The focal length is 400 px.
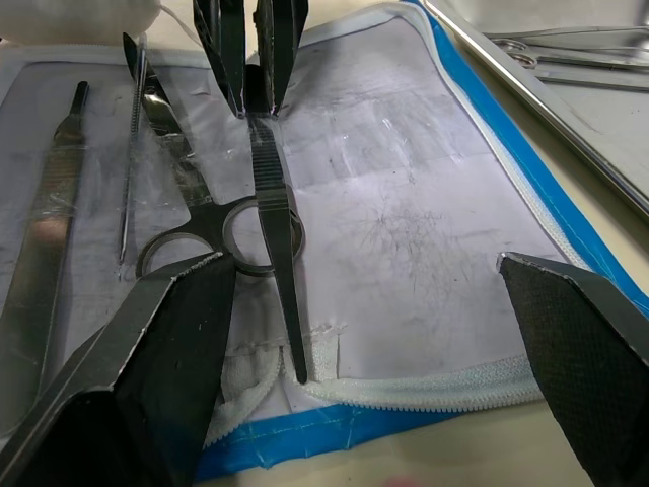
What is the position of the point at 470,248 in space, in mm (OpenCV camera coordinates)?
(36, 2, 98)

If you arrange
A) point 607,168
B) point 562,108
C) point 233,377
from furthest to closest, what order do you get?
point 562,108 → point 607,168 → point 233,377

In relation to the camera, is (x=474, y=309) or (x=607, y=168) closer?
(x=474, y=309)

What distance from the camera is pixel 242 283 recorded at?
0.318ft

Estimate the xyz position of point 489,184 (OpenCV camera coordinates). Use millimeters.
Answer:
(46, -16, 112)

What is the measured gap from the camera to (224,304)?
9.0cm

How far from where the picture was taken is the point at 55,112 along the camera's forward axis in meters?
0.137

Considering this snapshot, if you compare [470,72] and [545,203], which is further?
[470,72]

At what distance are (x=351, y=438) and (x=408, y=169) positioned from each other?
7.3 cm

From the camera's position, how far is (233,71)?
0.125 m

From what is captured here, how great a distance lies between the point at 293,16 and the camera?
0.424ft

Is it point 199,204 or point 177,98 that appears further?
point 177,98

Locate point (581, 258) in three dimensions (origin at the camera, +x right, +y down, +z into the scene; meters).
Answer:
(0.063, 0.005, 0.097)

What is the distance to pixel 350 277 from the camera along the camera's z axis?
94 millimetres

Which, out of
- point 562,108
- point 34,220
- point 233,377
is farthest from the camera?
point 562,108

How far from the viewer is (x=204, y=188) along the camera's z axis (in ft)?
0.373

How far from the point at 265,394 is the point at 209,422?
0.039ft

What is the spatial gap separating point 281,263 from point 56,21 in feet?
0.524

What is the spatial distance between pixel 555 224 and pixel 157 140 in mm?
119

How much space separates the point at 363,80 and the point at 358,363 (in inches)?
4.33

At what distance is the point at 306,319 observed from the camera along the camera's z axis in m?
0.091

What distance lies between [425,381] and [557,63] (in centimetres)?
17.4

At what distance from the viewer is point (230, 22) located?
0.391ft
